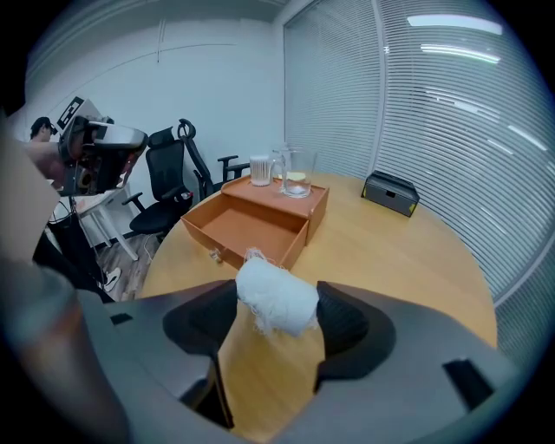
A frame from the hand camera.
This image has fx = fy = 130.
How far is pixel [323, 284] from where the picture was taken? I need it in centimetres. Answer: 8.4 cm
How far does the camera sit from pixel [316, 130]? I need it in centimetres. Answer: 98.6 cm
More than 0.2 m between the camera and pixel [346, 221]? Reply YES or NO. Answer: YES
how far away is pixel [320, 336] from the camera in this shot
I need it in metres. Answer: 0.130 m
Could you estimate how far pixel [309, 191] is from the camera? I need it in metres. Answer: 0.287 m
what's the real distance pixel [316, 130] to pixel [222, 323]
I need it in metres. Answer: 1.297 m
